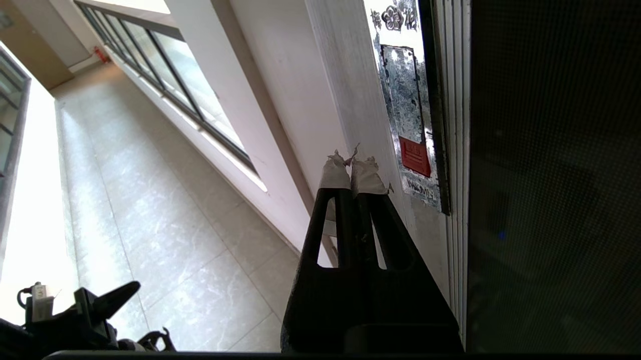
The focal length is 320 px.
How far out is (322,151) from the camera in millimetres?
704

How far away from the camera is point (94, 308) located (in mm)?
538

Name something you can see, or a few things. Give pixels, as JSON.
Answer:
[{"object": "small red latch", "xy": [415, 155]}]

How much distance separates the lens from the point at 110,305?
21.72 inches
